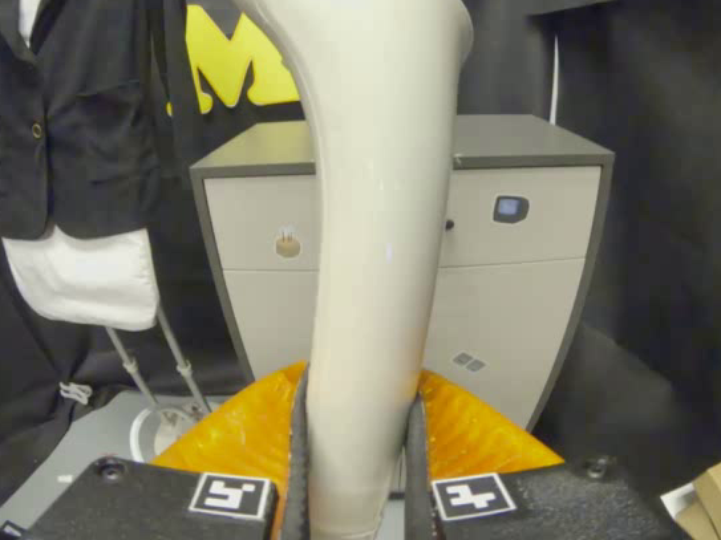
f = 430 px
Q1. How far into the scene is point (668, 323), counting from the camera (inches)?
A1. 18.2

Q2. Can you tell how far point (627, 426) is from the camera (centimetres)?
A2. 49.4

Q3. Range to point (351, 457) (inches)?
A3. 4.0

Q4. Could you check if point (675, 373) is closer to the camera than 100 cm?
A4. yes

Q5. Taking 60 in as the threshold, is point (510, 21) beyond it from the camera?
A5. no

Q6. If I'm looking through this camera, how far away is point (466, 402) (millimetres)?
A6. 117

